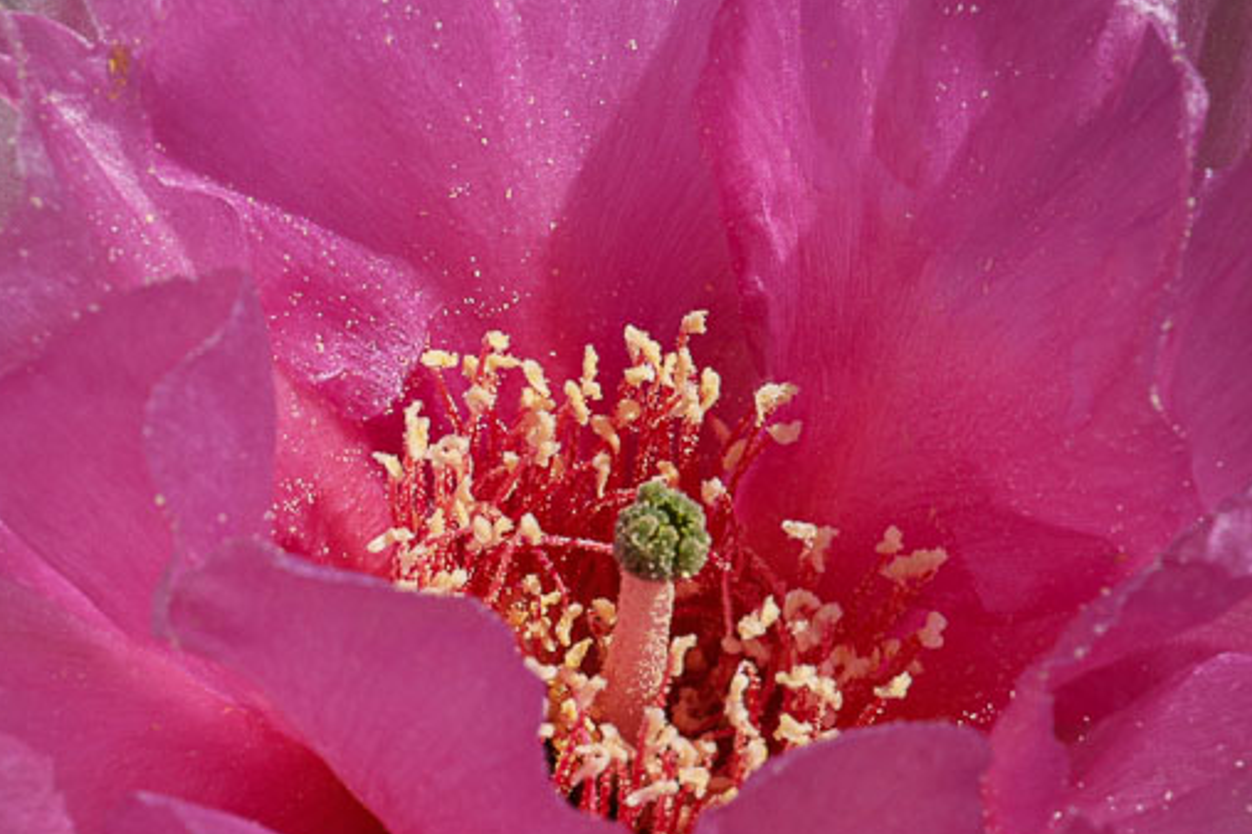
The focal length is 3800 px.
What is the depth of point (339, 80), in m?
0.145
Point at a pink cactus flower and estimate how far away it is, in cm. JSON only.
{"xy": [638, 494], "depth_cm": 14.7}
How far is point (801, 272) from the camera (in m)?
0.152
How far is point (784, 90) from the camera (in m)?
0.146
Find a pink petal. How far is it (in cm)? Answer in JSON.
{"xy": [961, 238], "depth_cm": 14.5}
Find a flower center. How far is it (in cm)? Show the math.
Position in the image: (648, 571)
Opposite edges: (425, 388), (840, 729)
Apparent size = √((840 − 425)² + (729 − 388)²) = 537 px
Actual size ≈ 2.2 cm
Depth = focal length × actual size / apparent size = 3800 × 2.2 / 537 = 15.6 cm
